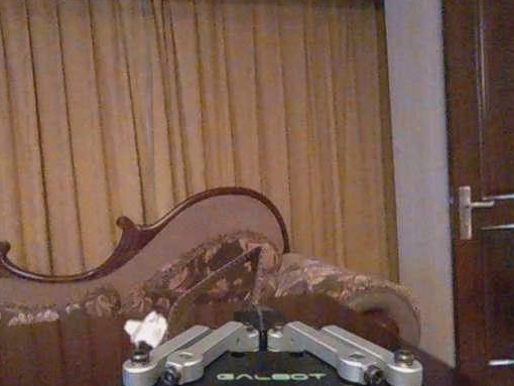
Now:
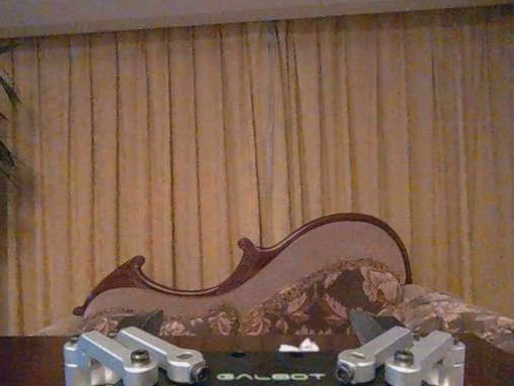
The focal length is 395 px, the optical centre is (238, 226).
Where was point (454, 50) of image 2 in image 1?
[323, 31]
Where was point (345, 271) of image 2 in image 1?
[224, 244]
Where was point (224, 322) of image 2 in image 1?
[103, 305]
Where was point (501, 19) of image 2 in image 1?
[362, 5]
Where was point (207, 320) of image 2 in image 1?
[84, 306]
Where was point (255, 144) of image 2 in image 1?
[133, 118]
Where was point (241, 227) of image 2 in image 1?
[122, 205]
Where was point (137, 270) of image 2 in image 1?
[1, 258]
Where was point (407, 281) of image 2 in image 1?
[285, 250]
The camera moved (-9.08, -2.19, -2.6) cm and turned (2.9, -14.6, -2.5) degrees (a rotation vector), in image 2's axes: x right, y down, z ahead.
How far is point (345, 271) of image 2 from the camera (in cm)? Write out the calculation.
Match in image 1: (224, 244)
Lens distortion: small
With the camera's turn undone = (224, 244) rotated by (-2.9, 14.6, 2.5) degrees = (325, 266)
Parallax in x = 325 - 345 = -20 px
Pixels from centre = 325 - 238 = 87 px
Depth = (focal length * move right - pixels from centre * move ahead) / parallax = (395 * (-9.08) - 87 * (-2.6)) / (-20) = (-3586.6 - (-226.2)) / (-20) = -3360.4 / (-20) = 168.0 cm
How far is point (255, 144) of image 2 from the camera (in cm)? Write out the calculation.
Match in image 1: (133, 118)
Lens distortion: small
With the camera's turn undone = (133, 118) rotated by (-2.9, 14.6, 2.5) degrees = (241, 140)
Parallax in x = 241 - 255 = -14 px
Pixels from centre = 241 - 238 = 3 px
Depth = (focal length * move right - pixels from centre * move ahead) / parallax = (395 * (-9.08) - 3 * (-2.6)) / (-14) = (-3586.6 - (-7.8)) / (-14) = -3578.8 / (-14) = 255.6 cm
